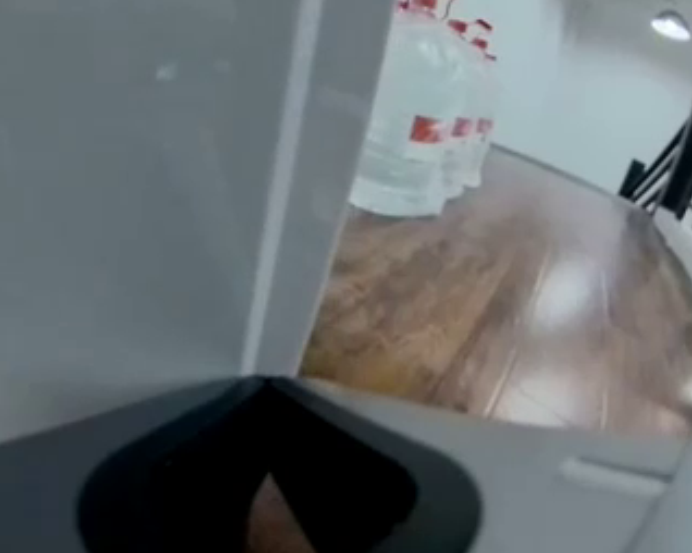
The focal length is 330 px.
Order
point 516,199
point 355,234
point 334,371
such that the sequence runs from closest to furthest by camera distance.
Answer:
1. point 334,371
2. point 355,234
3. point 516,199

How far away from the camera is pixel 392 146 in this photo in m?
0.69

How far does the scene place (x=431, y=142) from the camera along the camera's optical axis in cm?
69.9

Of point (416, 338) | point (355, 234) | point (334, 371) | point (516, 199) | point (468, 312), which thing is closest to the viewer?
point (334, 371)

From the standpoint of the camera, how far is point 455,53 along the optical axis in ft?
2.09

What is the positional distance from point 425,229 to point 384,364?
0.43 m

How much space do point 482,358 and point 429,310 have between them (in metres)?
0.10

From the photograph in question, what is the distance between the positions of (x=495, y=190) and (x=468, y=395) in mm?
1006

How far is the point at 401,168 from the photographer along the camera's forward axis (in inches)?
28.24

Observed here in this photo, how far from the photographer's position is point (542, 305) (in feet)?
2.20

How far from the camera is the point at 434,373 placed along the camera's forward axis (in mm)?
438

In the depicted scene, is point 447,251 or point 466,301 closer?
point 466,301

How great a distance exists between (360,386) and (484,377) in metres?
0.19

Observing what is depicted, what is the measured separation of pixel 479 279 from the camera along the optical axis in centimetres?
66.2

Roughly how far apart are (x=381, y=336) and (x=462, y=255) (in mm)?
350

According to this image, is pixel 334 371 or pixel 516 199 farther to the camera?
pixel 516 199

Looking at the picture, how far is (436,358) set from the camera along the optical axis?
18.14 inches

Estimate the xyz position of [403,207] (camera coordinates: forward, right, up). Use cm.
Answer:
(77.3, 13.7, 15.6)

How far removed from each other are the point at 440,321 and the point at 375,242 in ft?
0.67

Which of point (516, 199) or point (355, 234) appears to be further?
point (516, 199)

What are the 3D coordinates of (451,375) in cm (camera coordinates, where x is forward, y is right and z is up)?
(44.5, 14.0, -13.0)

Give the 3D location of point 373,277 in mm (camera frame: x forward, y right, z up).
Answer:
(560, 45, -2)

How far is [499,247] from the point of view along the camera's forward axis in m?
0.82
